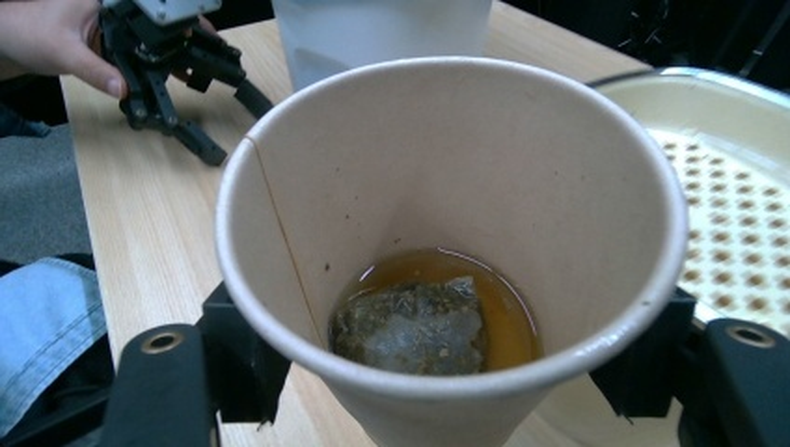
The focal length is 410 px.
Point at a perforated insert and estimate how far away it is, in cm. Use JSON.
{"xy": [736, 270], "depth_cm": 14.8}
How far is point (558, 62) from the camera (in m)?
0.49
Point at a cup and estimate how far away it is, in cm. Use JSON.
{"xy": [341, 34], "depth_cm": 30.7}
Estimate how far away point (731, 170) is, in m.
0.19
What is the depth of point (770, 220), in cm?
16.6
